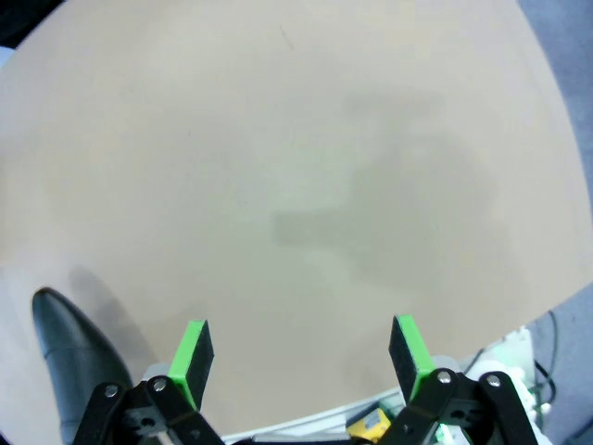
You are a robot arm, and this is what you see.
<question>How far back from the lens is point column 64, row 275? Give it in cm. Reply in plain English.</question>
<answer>From where the picture was taken, point column 64, row 275 is about 34.5 cm away.</answer>
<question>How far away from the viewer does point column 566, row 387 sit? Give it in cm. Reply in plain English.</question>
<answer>The scene depth at point column 566, row 387 is 56.7 cm.</answer>
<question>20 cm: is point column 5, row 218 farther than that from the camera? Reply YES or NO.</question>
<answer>YES</answer>
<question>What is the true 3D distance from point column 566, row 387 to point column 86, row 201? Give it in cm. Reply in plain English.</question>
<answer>The distance separating point column 566, row 387 and point column 86, row 201 is roughly 102.3 cm.</answer>
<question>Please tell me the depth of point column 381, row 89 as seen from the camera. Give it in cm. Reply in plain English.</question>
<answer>The range from the camera to point column 381, row 89 is 28.1 cm.</answer>
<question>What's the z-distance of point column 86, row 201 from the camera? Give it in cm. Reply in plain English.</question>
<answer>The z-distance from the camera to point column 86, row 201 is 32.3 cm.</answer>
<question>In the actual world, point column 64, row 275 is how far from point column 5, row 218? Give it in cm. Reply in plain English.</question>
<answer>Going straight from point column 64, row 275 to point column 5, row 218 covers 13.6 cm.</answer>
